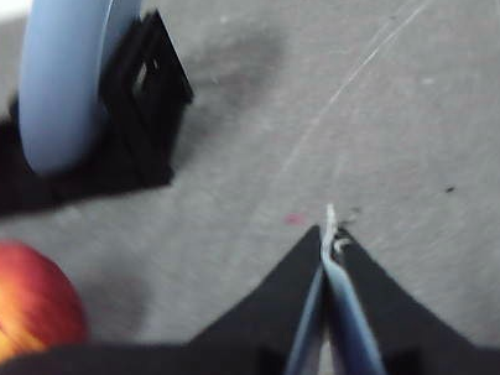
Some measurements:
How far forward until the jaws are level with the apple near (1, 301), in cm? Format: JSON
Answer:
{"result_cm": 7}
